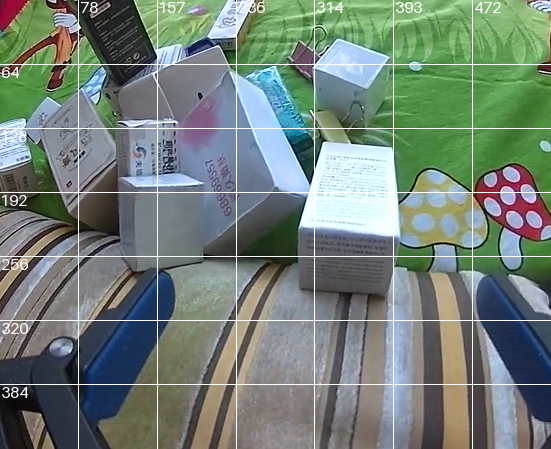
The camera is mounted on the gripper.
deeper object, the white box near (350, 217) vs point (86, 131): point (86, 131)
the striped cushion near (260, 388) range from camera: 5 in
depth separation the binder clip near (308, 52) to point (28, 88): 3 in
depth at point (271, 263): 8 in
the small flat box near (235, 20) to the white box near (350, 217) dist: 9 in
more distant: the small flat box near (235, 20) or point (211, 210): the small flat box near (235, 20)
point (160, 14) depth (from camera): 14 in
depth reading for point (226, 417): 5 in
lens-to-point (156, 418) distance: 5 in
